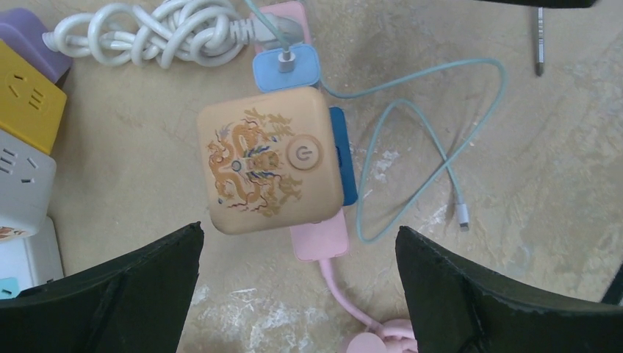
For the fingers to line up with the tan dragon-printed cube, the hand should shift 1.1cm to the left.
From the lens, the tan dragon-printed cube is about 12.8cm away.
